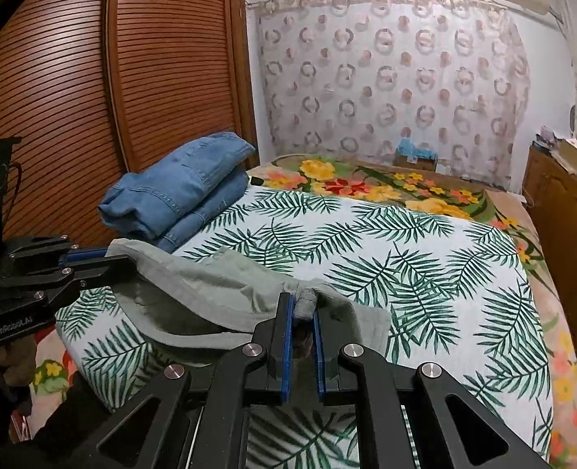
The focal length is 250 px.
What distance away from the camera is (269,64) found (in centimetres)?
189.7

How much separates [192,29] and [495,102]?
1.945m

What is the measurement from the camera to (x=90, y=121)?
0.587 metres

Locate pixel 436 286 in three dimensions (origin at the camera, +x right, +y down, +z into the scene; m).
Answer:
(0.176, 0.062, 0.270)

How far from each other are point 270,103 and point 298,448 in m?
2.366

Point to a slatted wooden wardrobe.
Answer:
(99, 80)

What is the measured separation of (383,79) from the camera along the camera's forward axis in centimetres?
160.0

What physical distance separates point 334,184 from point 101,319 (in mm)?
1062

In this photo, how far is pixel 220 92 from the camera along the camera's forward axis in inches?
43.02

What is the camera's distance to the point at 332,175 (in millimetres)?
1247

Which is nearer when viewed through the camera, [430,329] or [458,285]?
[430,329]

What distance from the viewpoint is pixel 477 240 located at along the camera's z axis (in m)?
0.330

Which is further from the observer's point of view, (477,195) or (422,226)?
(477,195)

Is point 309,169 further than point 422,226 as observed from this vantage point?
Yes

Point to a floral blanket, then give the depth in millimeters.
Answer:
[365,187], 1132 millimeters

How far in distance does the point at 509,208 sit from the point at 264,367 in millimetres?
1357

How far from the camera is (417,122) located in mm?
1649

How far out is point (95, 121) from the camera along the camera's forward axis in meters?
0.604

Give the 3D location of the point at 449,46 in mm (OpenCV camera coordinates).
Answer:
(1132, -1362, 1211)
